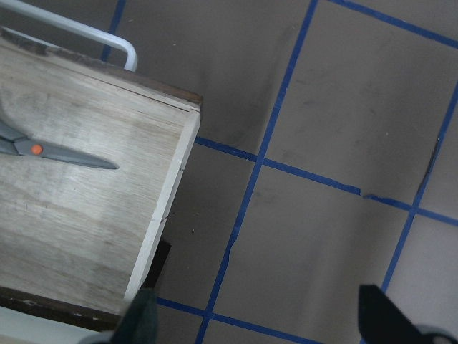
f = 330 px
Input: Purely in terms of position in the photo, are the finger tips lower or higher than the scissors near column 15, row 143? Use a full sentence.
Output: In the photo, the finger tips appear lower than the scissors near column 15, row 143.
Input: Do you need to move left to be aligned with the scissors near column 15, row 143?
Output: Yes.
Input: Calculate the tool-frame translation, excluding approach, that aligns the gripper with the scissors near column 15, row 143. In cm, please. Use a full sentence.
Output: To line the gripper up with the scissors near column 15, row 143 in its own frame, it should move 23.2 cm left and 6.9 cm up.
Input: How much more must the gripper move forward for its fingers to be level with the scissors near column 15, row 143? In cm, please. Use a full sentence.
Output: Along the tool axis, the scissors near column 15, row 143 sits beyond the tool tip by 18.1 cm.
